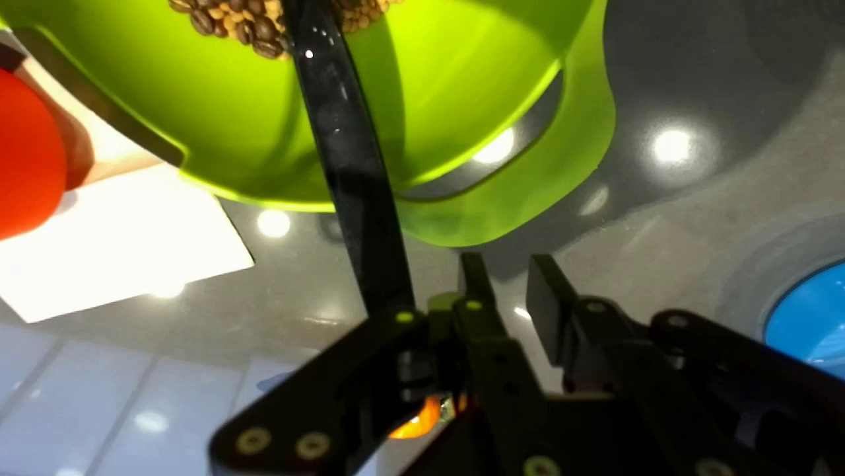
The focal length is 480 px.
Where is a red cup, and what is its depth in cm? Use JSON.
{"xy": [33, 164], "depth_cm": 21.5}
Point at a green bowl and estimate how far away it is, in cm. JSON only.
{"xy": [462, 58], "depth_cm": 20.3}
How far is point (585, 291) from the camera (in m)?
0.316
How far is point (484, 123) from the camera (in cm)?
16.9
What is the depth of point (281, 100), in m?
0.214
